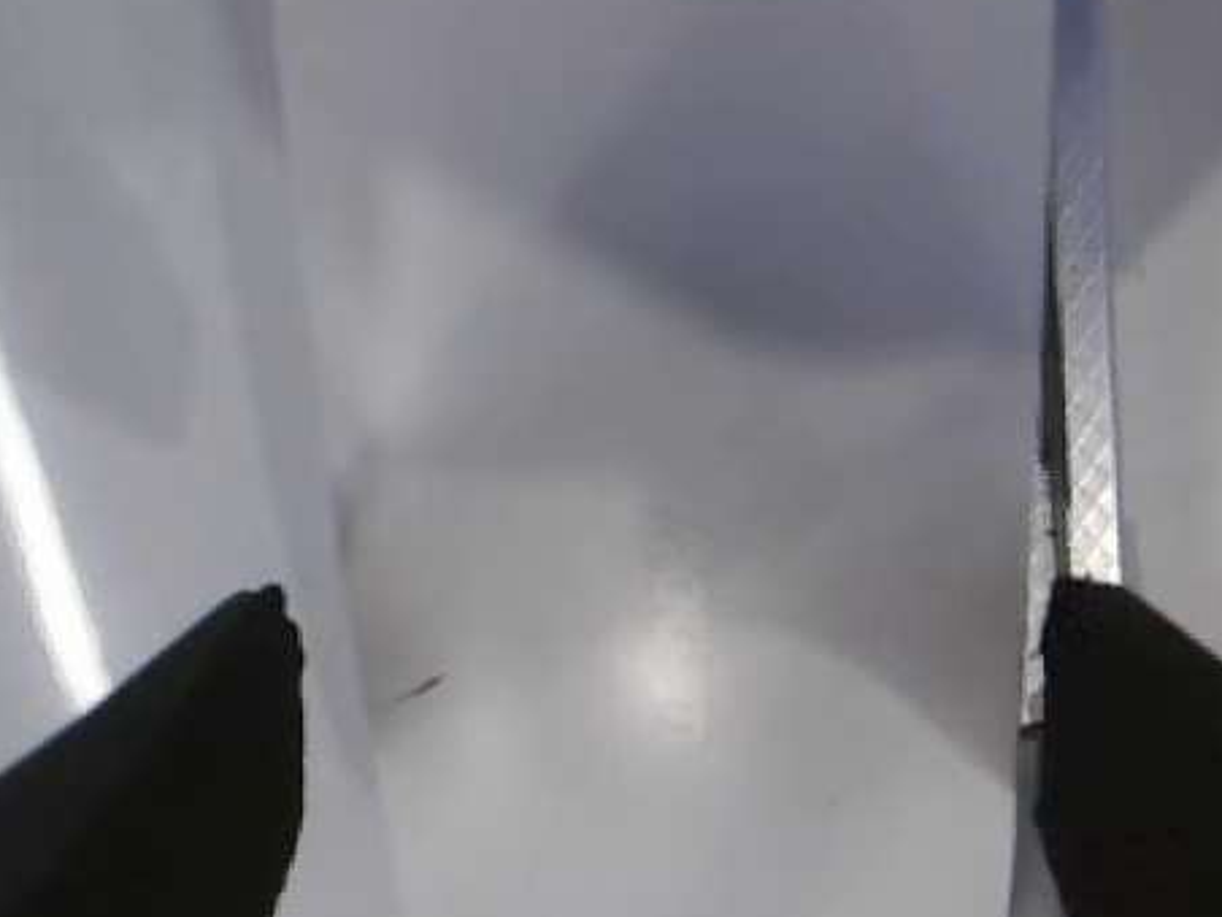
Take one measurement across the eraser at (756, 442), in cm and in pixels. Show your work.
Actual size ≈ 6.1 cm
Edges: (331, 442), (1034, 442)
Apparent size = 1034 - 331 = 703 px
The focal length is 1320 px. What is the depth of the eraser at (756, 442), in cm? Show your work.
Depth = focal length · actual size / apparent size = 1320 · 6.1 / 703 = 11.5 cm
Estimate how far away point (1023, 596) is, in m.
0.119
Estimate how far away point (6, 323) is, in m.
0.146
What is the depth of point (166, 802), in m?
0.091
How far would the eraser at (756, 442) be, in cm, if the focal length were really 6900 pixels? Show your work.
Depth = focal length · actual size / apparent size = 6900 · 6.1 / 703 = 59.9 cm
